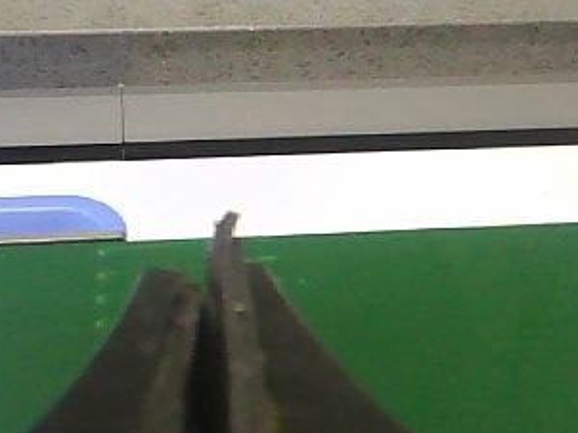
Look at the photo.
What depth would a depth sensor at the camera report for point (288, 46) in millimetres? Roughly is fine. Just the number. -> 573
Quick one: point (366, 416) or point (25, 25), which is farther out from the camera? -> point (25, 25)
how far is point (288, 46) from point (307, 341) in real life
[millimetres] Roughly is fine. Just the number. -> 491
what depth is point (307, 341) at
[millimetres] Roughly is fine. Just the number. -> 97
From this vantage point, how far off is point (351, 79) in millimetres? Roughly is fine. Just the number. -> 594
Estimate depth: point (282, 319). [millimetres] Roughly is fine. Just the number. -> 102
what is distance of point (481, 117) to the camera
[millimetres] Roughly is fine. Just the number. -> 636
